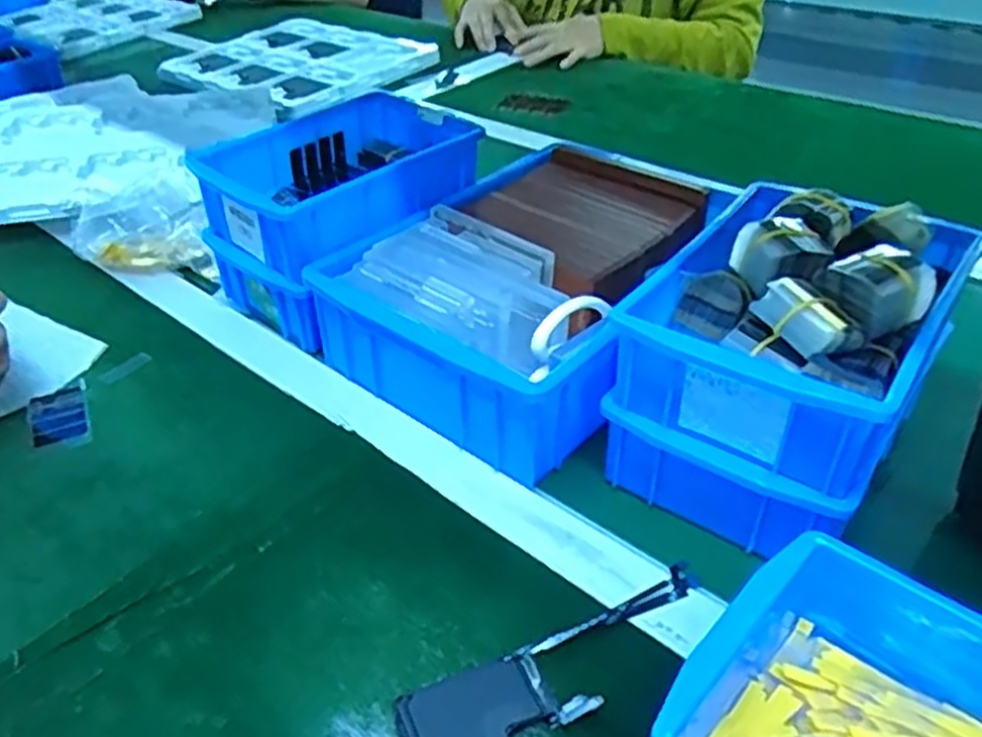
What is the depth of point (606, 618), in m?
0.379
